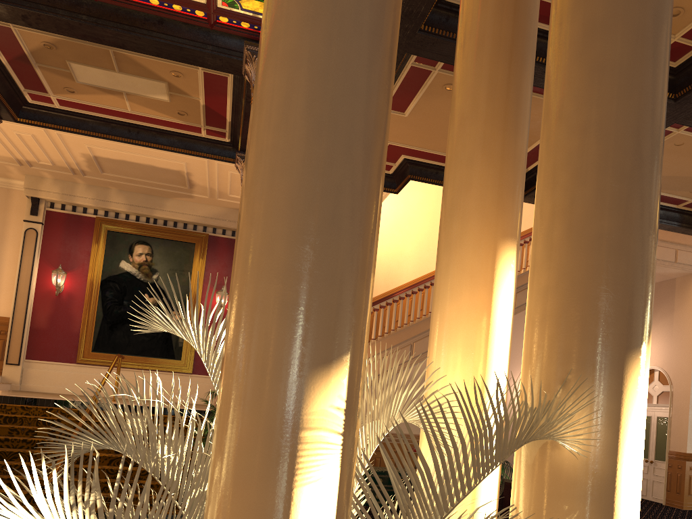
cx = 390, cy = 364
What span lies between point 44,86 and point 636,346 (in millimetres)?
10170

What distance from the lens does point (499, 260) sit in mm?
2371

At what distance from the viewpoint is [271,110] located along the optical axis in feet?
4.48

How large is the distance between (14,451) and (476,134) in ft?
28.5

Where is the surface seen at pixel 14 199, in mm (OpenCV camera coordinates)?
(-8749, -3786, 13525)

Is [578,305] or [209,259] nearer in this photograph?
[578,305]

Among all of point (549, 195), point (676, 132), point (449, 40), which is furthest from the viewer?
point (676, 132)

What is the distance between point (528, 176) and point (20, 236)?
37.4 feet

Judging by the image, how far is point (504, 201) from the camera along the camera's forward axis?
7.84 ft

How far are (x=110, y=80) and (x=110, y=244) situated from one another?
6080mm

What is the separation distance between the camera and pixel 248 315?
1.33m

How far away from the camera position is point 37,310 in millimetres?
13354

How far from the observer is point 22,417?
9328mm

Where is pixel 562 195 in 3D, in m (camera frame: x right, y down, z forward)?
(0.46, -0.47, 1.62)

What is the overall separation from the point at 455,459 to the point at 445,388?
72 cm

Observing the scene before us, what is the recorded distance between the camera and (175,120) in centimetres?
953

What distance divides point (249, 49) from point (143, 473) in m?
5.93

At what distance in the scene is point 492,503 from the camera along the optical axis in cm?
235

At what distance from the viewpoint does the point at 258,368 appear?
130 centimetres

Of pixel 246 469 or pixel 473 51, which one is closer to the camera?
pixel 246 469

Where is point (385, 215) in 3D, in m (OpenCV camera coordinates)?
(-0.24, -4.05, 16.06)

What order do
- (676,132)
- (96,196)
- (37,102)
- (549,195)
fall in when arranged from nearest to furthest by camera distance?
(549,195) → (676,132) → (37,102) → (96,196)

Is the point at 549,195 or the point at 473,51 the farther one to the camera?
the point at 473,51
